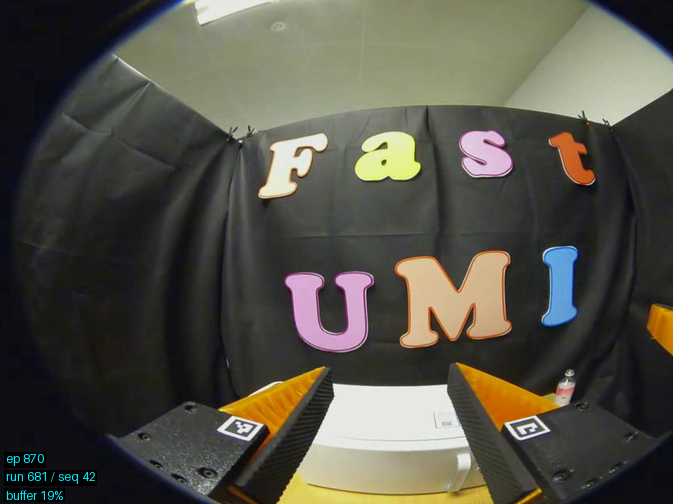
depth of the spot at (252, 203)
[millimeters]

947

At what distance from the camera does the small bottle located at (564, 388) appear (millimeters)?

376

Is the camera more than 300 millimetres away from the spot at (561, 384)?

Yes.

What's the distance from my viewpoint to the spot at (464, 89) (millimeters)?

1559

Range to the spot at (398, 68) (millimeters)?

1488

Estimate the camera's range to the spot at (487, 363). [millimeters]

574

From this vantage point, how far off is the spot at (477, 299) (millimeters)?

608

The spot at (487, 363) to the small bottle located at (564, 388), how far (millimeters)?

273

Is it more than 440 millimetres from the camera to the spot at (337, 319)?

Yes.

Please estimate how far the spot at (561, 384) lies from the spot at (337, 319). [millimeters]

733

